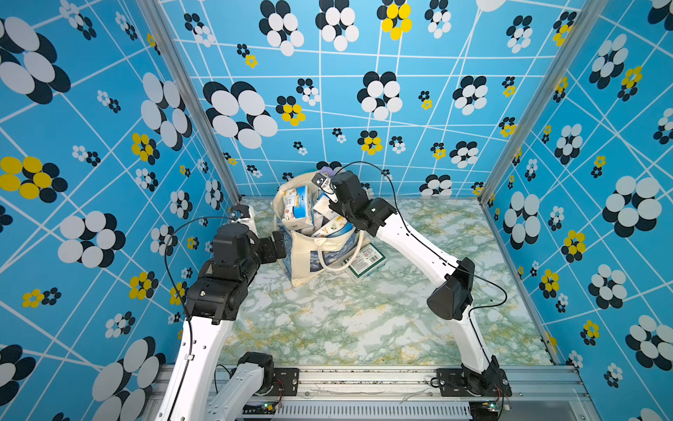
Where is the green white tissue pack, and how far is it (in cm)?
(370, 258), 95.4 cm
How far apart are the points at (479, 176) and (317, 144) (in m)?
0.731
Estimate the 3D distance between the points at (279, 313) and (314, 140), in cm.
66.9
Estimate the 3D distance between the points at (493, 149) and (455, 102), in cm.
29.0
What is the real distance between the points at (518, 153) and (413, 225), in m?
0.492
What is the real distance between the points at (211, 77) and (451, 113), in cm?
84.7
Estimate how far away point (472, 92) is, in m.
0.895
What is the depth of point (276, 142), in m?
1.047
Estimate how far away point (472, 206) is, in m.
1.191
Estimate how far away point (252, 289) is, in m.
0.939
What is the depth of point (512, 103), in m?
0.918
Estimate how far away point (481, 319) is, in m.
0.867
